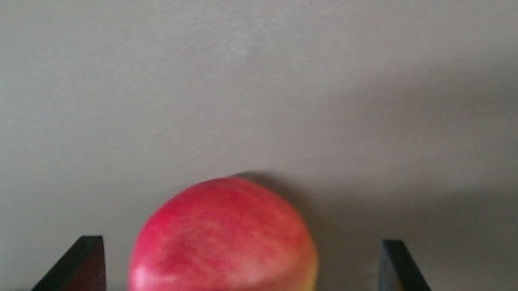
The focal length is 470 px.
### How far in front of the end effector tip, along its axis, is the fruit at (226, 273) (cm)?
0.8 centimetres

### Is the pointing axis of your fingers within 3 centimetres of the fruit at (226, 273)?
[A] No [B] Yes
[B] Yes

